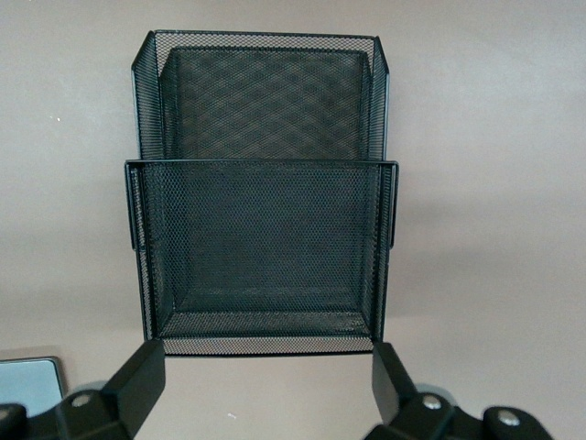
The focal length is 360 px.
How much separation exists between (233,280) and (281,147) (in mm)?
199

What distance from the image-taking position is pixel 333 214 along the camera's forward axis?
49.1cm

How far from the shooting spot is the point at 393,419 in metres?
0.11

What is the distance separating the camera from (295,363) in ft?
1.77

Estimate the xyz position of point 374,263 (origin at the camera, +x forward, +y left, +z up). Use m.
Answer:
(0.377, -0.085, -0.045)

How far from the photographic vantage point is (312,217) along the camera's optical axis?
0.49 metres

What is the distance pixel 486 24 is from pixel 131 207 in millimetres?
482

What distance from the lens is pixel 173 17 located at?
17.08 inches

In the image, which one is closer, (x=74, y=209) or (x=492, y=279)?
(x=74, y=209)

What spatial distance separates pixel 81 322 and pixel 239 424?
0.29 metres

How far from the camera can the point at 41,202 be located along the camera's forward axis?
0.47 metres

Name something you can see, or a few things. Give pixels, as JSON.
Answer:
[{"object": "black wire basket", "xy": [260, 164]}]

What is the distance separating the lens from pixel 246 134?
1.528 ft

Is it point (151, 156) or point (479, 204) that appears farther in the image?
point (479, 204)

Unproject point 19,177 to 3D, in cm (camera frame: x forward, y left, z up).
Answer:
(46.5, 36.5, 5.8)

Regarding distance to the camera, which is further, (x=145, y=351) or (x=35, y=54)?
(x=35, y=54)

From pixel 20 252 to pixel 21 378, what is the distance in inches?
7.52

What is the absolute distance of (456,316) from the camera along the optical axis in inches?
20.97
